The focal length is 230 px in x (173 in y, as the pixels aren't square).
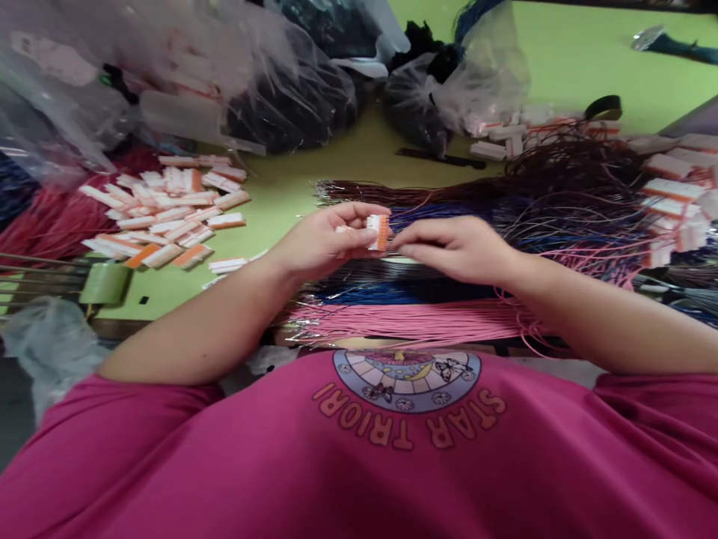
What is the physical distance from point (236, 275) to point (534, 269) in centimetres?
26.4

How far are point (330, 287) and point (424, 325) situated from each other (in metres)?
0.137

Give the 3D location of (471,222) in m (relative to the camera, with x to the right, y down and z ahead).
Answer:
(0.089, -0.050, 0.178)

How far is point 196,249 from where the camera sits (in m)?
0.329

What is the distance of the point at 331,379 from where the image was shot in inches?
7.69

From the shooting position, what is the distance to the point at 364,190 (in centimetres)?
34.4

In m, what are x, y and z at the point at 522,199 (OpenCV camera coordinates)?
(0.215, -0.121, 0.288)

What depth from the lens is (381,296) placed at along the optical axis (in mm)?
305

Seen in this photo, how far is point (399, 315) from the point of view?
11.44 inches

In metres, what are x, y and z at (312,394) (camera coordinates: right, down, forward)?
(-0.035, 0.129, 0.185)

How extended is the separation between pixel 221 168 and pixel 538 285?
44.7cm

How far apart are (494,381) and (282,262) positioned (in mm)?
222

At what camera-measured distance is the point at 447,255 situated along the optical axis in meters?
0.191

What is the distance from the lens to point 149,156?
0.372 m

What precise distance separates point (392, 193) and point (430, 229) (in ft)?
0.602

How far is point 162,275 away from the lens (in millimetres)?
342

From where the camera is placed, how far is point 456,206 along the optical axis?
33.3 cm
